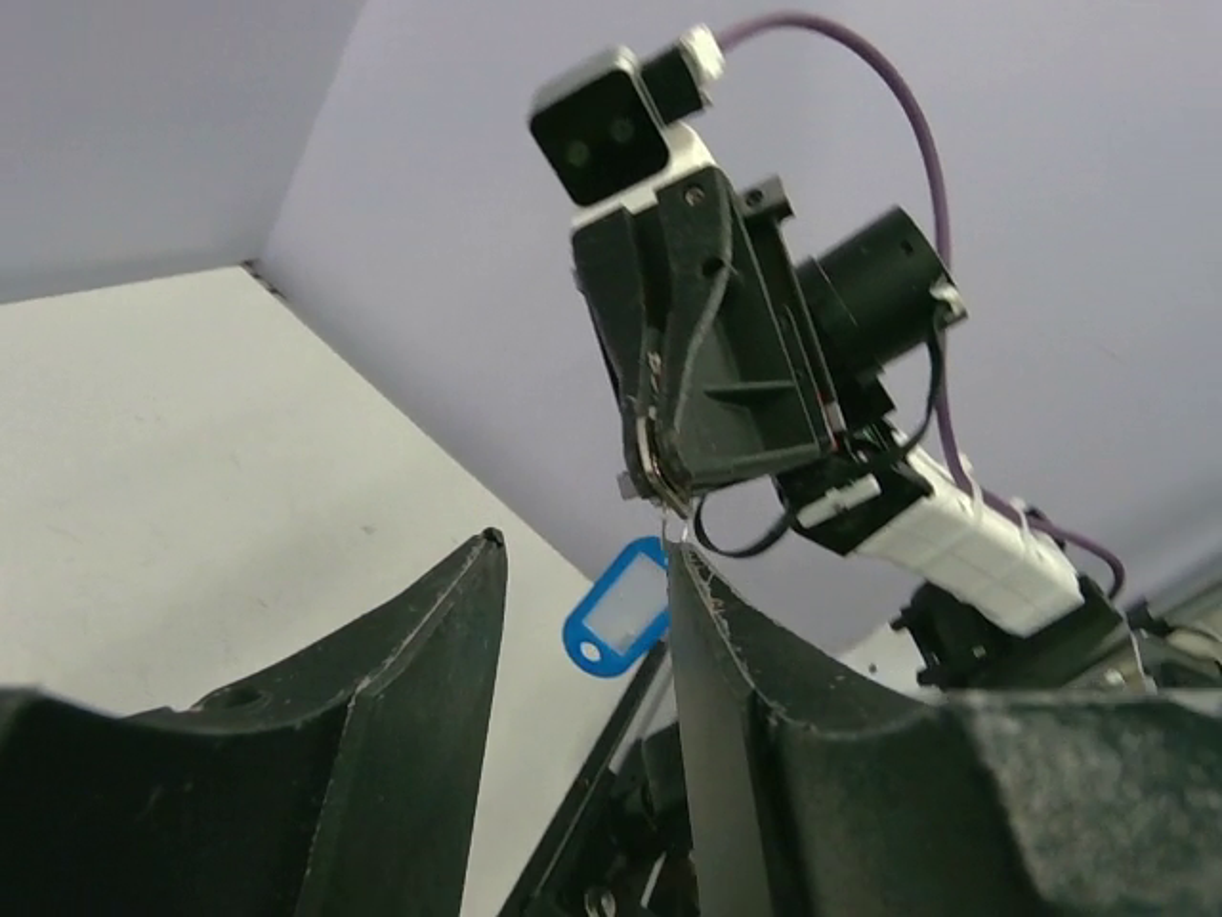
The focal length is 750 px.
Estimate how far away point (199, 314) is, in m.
0.844
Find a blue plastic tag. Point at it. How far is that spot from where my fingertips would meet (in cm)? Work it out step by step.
Where the fingertips would meet: at (581, 553), depth ≈ 14.9 cm
Blue plastic tag: at (621, 616), depth ≈ 19.6 cm
Forward = object depth - fingertip depth = 19.6 - 14.9 = 4.7 cm
Right of the fingertips ≈ 0.9 cm
Down from the fingertips ≈ 2.2 cm
Distance = √(forward² + right² + down²) = √(4.7² + 0.9² + 2.2²) = 5.3 cm
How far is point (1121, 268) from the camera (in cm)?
65.6
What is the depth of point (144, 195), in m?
0.766
